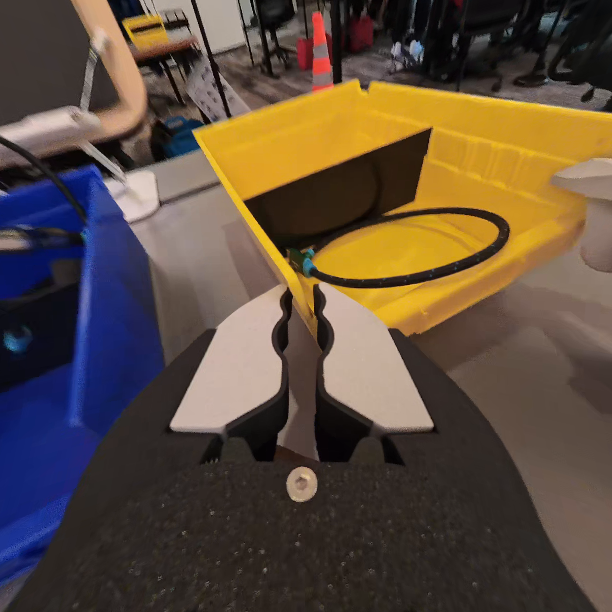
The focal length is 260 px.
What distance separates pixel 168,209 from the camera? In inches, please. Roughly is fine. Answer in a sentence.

From the lens, pixel 168,209 is about 15 inches away.

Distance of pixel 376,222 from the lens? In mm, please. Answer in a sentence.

Pixel 376,222 sits 263 millimeters from the camera.

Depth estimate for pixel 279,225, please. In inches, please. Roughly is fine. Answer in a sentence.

The camera is separated from pixel 279,225 by 9 inches.

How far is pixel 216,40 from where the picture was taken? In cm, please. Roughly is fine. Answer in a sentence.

From the viewpoint of this photo, pixel 216,40 is 485 centimeters away.

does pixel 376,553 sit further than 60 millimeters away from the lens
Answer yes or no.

No.

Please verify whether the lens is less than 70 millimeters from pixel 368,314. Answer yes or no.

No.

